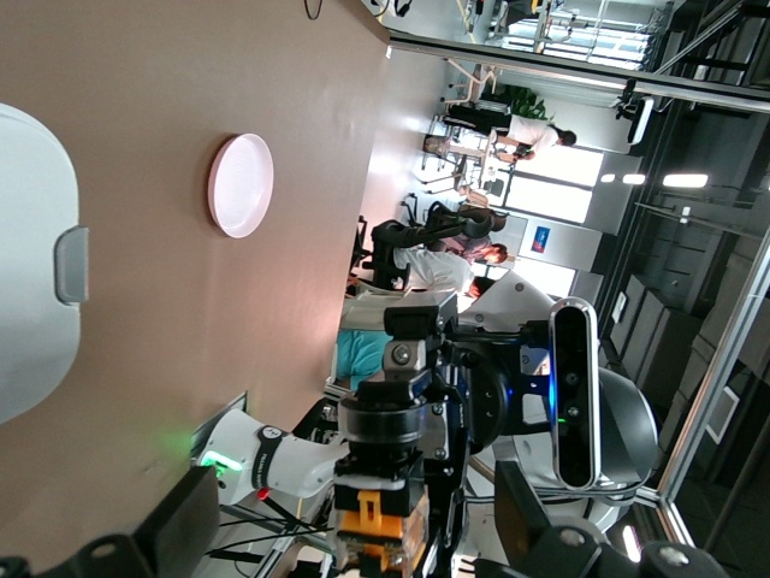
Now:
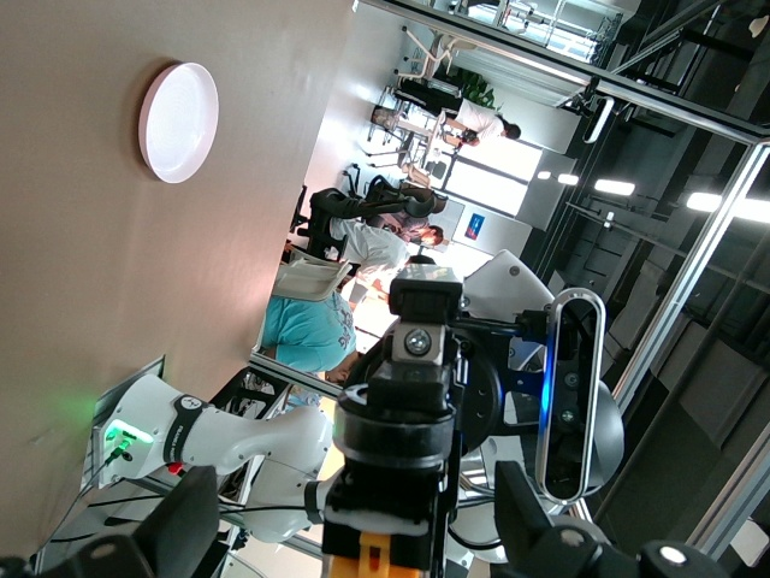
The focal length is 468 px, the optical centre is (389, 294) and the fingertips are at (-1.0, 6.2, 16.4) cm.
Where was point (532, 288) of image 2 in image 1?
[536, 300]
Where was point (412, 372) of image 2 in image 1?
[397, 377]
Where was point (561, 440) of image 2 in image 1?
[570, 433]
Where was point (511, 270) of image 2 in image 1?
[517, 286]
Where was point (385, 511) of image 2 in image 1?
[373, 474]
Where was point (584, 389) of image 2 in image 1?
[586, 386]
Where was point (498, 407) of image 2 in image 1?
[506, 407]
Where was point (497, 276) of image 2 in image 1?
[505, 293]
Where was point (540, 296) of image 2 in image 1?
[543, 307]
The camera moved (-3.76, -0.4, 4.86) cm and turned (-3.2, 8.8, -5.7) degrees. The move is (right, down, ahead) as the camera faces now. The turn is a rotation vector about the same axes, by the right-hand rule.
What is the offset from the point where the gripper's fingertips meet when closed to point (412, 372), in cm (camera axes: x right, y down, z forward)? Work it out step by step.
Same point in image 1: (397, 377)
Lens distortion: small
Without the rotation = (397, 377) rotated by (3.2, -8.8, 5.7) degrees = (318, 348)
Disparity in x = 318 - 412 = -94 px
Pixels from centre = 318 - 389 = -71 px
Depth = (focal length * move right - pixels from centre * move ahead) / disparity = (468 * (-3.76) - (-71) * 4.86) / (-94) = (-1759.68 - (-345.06)) / (-94) = -1414.62 / (-94) = 15.0 cm
Right of the camera = (x - centre x) * depth / focal length = (412 - 389) * 15.0 / 468 = 0.7 cm
Down from the camera = (y - centre y) * depth / focal length = (372 - 294) * 15.0 / 468 = 2.5 cm
Offset = (right, down, depth) - fingertips = (0.7, 2.5, 15.0) - (-1.0, 6.2, 16.4) = (1.7, -3.7, -1.4) cm
If I closed now, would that point be between the fingertips? no
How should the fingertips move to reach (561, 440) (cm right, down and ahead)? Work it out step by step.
Same point in image 1: (570, 433)
Lens distortion: small
Without the rotation = (570, 433) rotated by (3.2, -8.8, 5.7) degrees = (477, 412)
Disparity in x = 477 - 561 = -84 px
Pixels from centre = 477 - 389 = 88 px
Depth = (focal length * move right - pixels from centre * move ahead) / disparity = (468 * (-3.76) - 88 * 4.86) / (-84) = (-1759.68 - 427.68) / (-84) = -2187.36 / (-84) = 26.0 cm
Right of the camera = (x - centre x) * depth / focal length = (561 - 389) * 26.0 / 468 = 9.6 cm
Down from the camera = (y - centre y) * depth / focal length = (440 - 294) * 26.0 / 468 = 8.1 cm
Offset = (right, down, depth) - fingertips = (9.6, 8.1, 26.0) - (-1.0, 6.2, 16.4) = (10.6, 1.9, 9.6) cm
If I closed now, would that point be between the fingertips? no
